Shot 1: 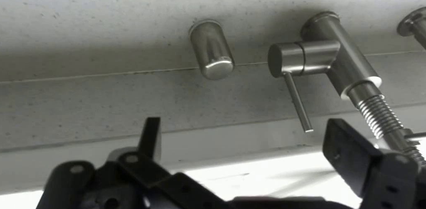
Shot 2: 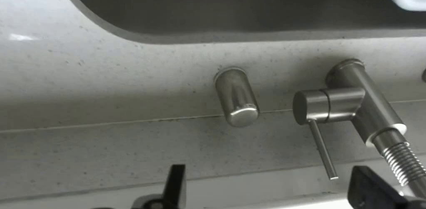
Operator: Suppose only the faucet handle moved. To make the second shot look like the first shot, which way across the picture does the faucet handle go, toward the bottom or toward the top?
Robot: toward the top
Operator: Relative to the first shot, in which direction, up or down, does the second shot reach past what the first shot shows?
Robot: up
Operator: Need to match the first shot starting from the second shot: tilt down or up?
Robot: down
